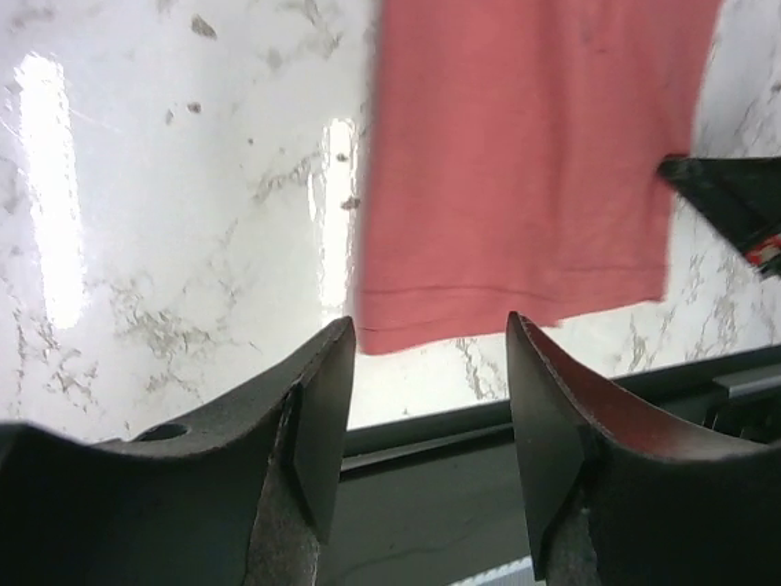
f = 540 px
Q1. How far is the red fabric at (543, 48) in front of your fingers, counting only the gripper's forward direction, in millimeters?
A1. around 205 millimeters

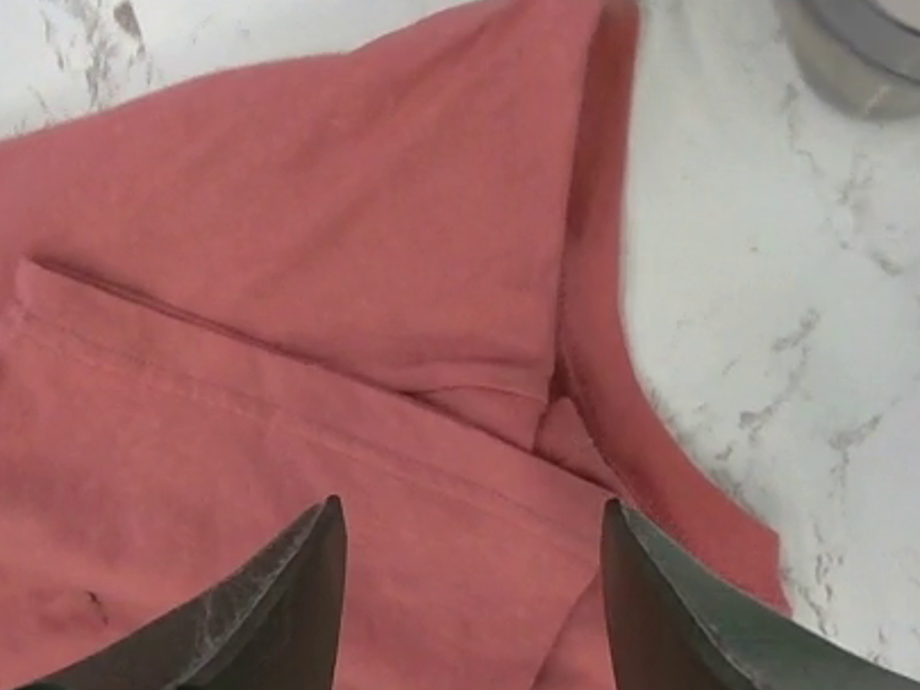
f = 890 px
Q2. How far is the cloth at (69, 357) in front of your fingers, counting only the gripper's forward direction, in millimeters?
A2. around 109 millimeters

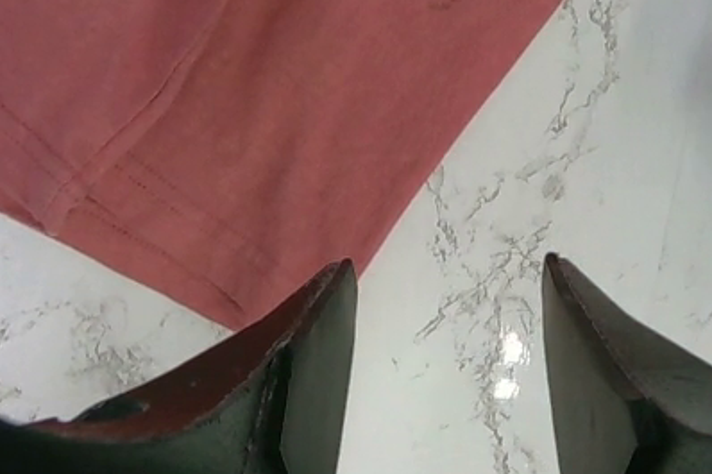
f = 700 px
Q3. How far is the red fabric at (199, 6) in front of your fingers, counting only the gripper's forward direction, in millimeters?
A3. around 130 millimeters

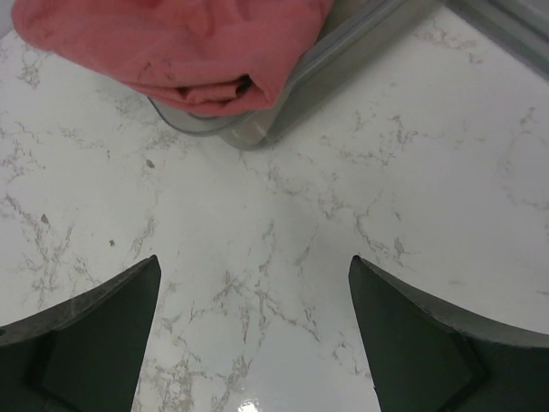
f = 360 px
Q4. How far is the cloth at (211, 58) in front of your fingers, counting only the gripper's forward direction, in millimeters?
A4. around 123 millimeters

